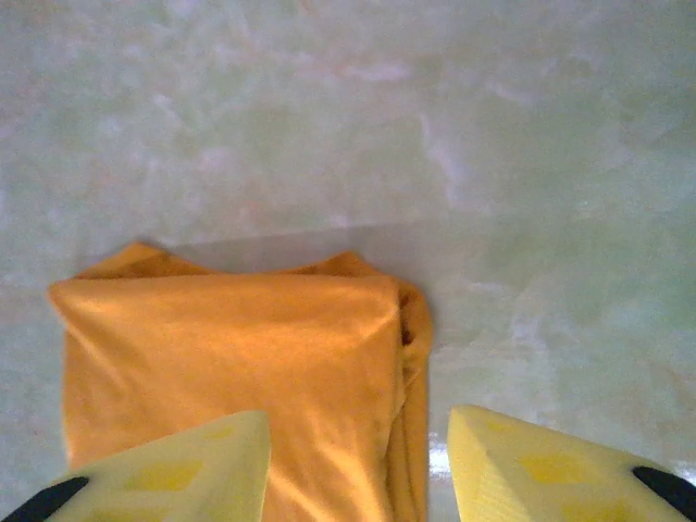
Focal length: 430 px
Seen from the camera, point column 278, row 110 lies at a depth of 206 mm.
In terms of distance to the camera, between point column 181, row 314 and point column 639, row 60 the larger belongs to point column 181, row 314.
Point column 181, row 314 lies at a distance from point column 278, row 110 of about 115 mm.
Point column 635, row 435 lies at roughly 167 mm from the camera.
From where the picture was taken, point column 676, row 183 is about 150 mm away.
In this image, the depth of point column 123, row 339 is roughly 243 mm.
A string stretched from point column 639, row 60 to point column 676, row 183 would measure 46 mm.
